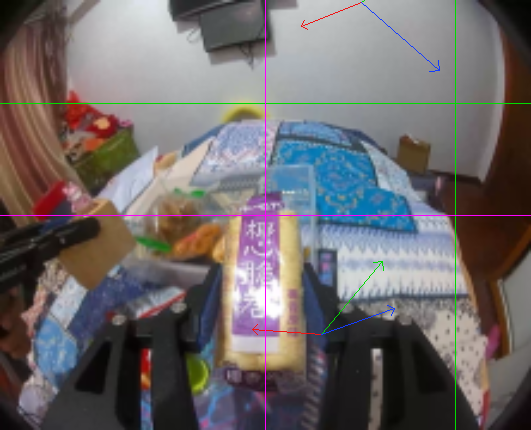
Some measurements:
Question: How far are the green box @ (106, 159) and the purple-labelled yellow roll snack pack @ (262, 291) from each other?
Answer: Roughly 164.3 cm

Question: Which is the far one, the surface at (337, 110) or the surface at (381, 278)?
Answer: The surface at (337, 110)

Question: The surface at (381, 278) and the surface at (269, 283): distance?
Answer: Roughly 17.9 cm

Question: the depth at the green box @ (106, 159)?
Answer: Roughly 117.1 cm

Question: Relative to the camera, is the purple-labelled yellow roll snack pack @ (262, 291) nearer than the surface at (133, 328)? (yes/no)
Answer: No

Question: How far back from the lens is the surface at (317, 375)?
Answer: Roughly 14.4 cm

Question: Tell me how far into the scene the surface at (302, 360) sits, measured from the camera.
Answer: Roughly 7.7 cm

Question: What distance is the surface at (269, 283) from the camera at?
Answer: Roughly 9.6 cm

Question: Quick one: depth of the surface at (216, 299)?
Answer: Roughly 9.3 cm

